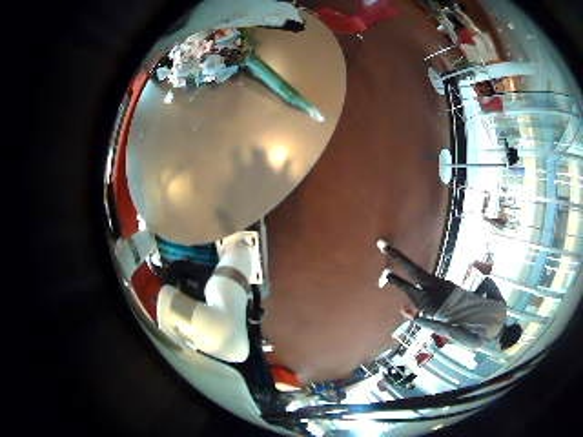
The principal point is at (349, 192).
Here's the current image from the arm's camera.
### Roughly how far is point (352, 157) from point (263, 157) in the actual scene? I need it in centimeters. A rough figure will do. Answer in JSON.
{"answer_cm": 94}

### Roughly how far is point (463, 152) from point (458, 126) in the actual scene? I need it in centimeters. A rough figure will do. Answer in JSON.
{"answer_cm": 52}

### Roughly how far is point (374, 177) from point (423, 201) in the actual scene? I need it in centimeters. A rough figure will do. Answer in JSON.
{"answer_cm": 94}

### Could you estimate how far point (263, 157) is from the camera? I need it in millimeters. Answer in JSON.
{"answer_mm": 277}

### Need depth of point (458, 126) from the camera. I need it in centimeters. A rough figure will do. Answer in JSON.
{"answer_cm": 199}

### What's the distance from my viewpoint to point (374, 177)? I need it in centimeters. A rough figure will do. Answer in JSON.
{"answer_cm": 131}

